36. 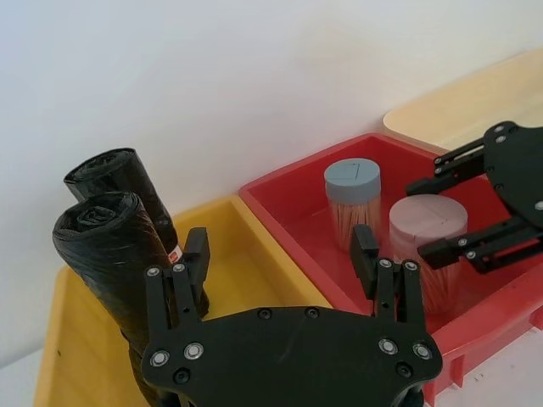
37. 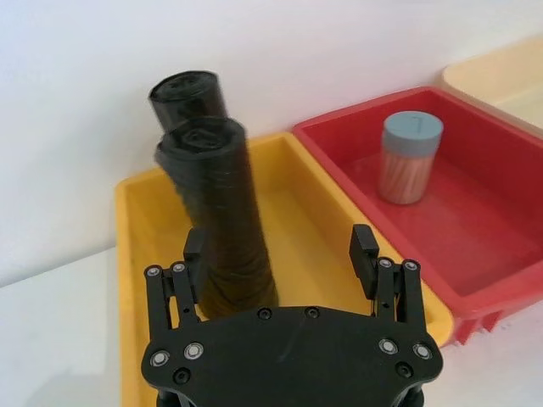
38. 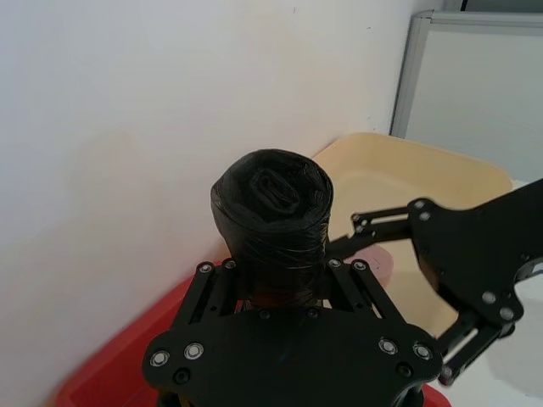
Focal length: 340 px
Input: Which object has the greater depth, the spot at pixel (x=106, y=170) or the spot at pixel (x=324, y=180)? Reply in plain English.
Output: The farther one is the spot at pixel (x=106, y=170).
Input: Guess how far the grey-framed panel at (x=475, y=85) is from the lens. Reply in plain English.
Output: Around 642 millimetres.
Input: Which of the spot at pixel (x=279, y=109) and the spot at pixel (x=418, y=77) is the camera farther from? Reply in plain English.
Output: That's the spot at pixel (x=418, y=77).
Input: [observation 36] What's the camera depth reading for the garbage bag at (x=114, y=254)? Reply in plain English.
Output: 162 millimetres or so.
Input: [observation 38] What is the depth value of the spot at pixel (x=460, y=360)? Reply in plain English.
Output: 150 millimetres or so.
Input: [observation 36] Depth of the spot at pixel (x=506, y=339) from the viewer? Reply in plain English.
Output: Maybe 241 millimetres.
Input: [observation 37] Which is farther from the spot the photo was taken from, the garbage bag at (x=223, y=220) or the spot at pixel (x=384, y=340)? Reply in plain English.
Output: The garbage bag at (x=223, y=220) is further.
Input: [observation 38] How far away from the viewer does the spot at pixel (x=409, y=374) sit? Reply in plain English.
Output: The depth is 99 millimetres.
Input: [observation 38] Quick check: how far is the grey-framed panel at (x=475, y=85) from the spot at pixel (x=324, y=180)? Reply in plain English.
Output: Somewhere around 673 millimetres.
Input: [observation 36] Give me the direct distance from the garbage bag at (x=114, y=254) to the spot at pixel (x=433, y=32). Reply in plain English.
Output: 447 millimetres or so.
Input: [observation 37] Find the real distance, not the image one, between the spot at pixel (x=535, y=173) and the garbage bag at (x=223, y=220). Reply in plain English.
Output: Around 301 millimetres.
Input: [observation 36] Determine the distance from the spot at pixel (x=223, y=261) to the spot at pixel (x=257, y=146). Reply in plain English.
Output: The distance is about 136 millimetres.
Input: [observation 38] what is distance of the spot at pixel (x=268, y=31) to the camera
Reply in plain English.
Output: I'd estimate 322 millimetres.
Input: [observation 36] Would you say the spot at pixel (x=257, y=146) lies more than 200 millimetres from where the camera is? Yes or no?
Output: Yes.
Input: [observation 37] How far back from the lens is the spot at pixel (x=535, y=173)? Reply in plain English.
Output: I'd estimate 309 millimetres.
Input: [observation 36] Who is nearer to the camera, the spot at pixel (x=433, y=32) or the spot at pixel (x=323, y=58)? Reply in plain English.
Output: Pretty sure it's the spot at pixel (x=323, y=58).
